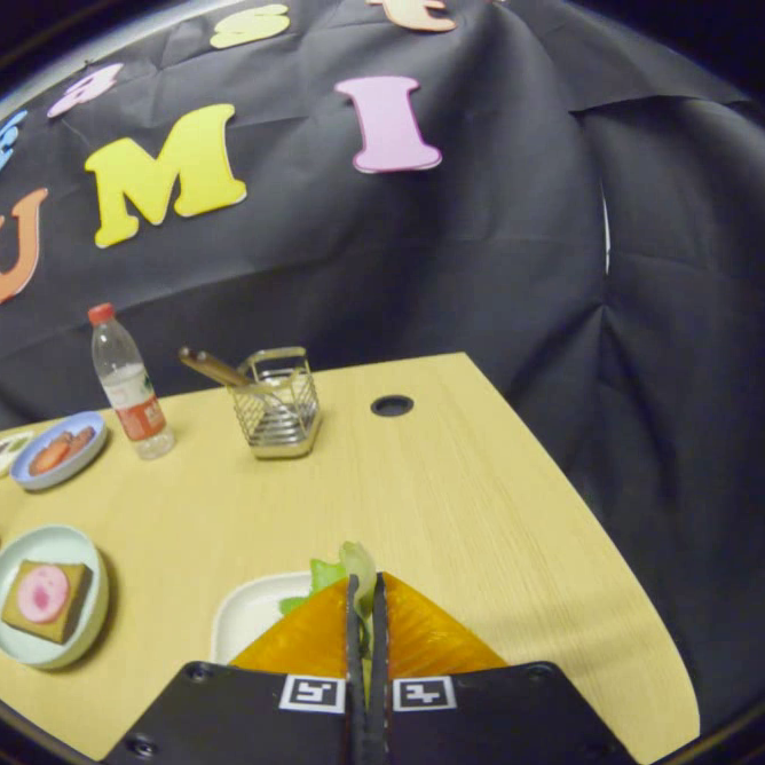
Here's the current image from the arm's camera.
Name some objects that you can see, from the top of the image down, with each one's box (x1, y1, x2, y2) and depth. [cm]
1. plastic bottle: [88, 302, 175, 459]; 35.9 cm
2. metal wire basket: [228, 347, 321, 458]; 40.3 cm
3. wooden handled utensil: [178, 347, 251, 387]; 29.6 cm
4. white plate: [211, 570, 311, 664]; 22.2 cm

